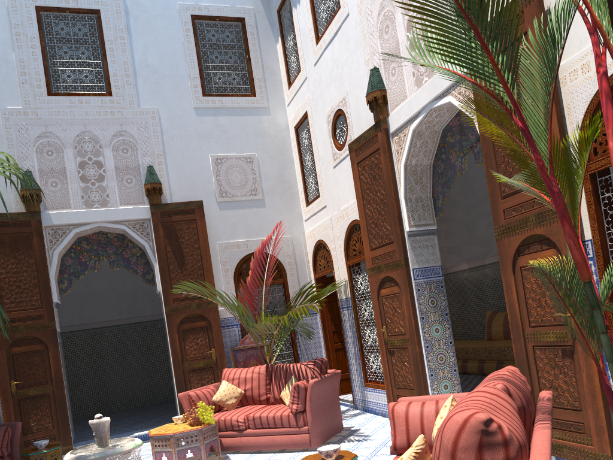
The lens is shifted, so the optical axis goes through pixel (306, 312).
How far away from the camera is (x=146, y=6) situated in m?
5.93

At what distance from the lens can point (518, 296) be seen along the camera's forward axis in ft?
10.0

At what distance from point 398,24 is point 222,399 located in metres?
3.33

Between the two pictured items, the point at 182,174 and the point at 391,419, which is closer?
the point at 391,419

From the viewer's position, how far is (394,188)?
419 cm

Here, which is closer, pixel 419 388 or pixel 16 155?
pixel 419 388

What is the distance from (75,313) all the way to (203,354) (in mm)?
3299

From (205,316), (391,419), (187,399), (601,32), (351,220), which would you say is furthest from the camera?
(205,316)

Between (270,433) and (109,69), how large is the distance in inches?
171

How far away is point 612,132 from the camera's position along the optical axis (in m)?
1.73

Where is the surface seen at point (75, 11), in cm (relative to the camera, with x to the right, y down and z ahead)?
(-251, -326, 568)

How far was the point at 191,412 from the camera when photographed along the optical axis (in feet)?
14.1

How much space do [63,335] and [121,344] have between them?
0.84 m

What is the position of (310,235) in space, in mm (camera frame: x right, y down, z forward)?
(46, -913, 6203)

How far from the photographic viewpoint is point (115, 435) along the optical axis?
226 inches

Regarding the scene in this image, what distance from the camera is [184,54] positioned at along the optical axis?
603 centimetres

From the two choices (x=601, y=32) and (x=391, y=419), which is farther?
(x=391, y=419)

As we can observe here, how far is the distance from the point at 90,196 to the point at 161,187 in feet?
2.44

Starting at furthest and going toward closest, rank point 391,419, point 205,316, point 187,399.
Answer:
point 205,316 → point 187,399 → point 391,419

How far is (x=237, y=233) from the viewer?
20.0ft

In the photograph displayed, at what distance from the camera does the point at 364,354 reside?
5330mm

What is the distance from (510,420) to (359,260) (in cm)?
366

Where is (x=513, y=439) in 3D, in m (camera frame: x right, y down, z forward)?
(0.53, 0.33, 1.35)
